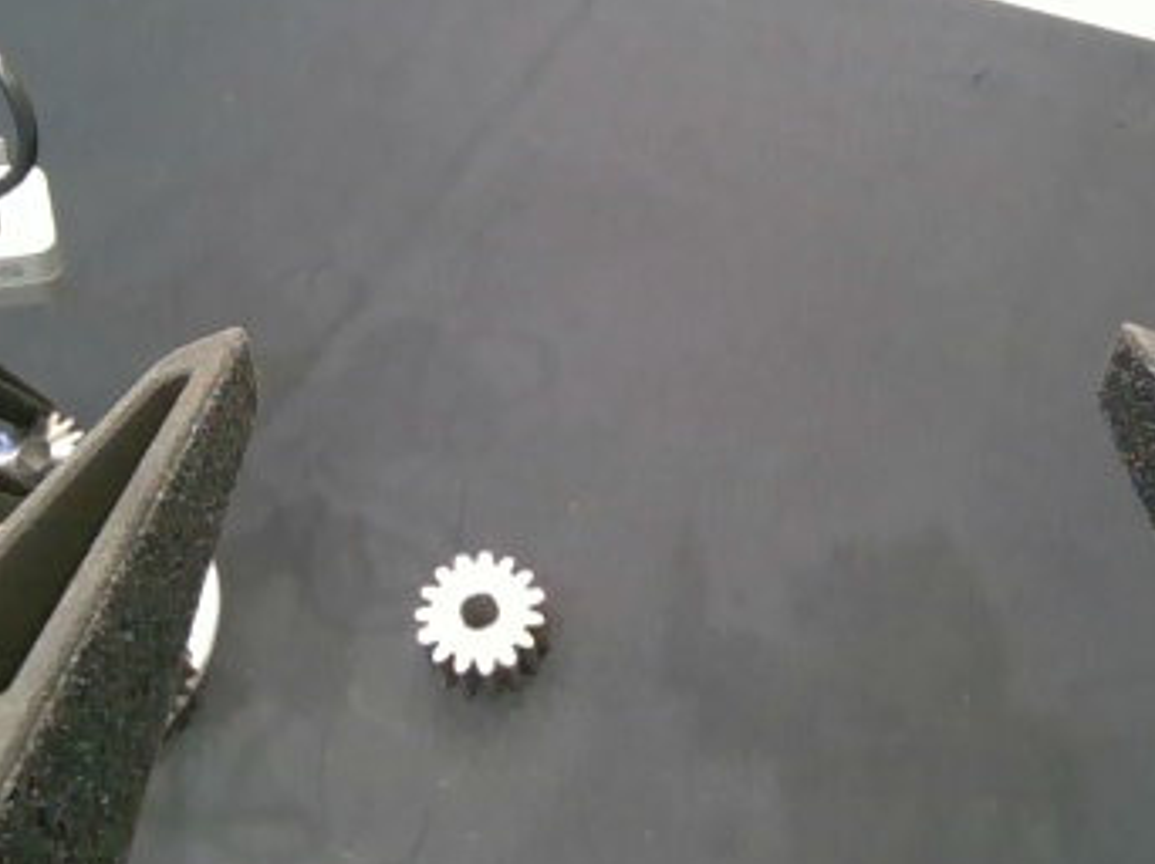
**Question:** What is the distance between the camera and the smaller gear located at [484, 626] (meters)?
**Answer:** 0.453 m.

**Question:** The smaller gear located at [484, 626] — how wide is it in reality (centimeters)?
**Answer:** 5.0 cm.

